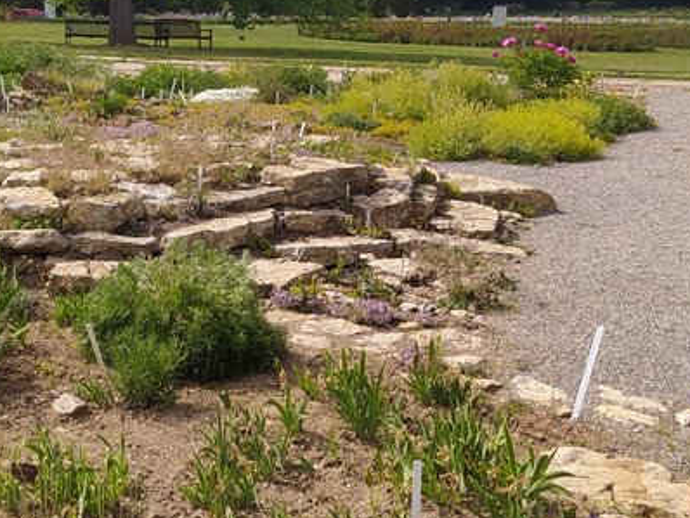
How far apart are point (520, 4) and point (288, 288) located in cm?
6913

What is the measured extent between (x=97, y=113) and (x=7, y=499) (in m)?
7.84

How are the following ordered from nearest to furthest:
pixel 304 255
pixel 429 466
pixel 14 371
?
pixel 429 466 < pixel 14 371 < pixel 304 255

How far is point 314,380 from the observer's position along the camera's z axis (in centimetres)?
495

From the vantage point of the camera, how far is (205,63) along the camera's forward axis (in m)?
20.6

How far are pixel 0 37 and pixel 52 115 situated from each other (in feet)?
76.4

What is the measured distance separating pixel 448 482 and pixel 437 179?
5.59m

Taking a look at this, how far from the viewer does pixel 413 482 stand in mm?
3492

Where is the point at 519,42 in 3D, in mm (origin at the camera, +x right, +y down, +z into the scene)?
(2881, -3667, 19255)

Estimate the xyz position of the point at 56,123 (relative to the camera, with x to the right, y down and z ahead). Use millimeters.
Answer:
(-2569, -1208, 9586)

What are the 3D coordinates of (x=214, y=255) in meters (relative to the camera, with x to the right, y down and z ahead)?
(-0.66, -0.02, 5.56)

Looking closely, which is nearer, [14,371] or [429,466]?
[429,466]

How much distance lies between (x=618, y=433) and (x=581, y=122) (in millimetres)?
9592

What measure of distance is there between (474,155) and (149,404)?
25.6 ft

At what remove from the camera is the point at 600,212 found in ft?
31.4

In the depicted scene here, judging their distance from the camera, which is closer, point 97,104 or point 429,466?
point 429,466

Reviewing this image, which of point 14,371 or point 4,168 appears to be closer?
point 14,371

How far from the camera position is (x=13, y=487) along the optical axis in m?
3.77

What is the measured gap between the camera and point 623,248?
8236mm

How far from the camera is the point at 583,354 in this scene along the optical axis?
5.84 m

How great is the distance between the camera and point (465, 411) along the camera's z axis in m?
4.42

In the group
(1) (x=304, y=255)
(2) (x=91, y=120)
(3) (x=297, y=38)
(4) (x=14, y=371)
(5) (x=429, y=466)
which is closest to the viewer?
(5) (x=429, y=466)

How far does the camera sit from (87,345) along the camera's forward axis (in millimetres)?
5172
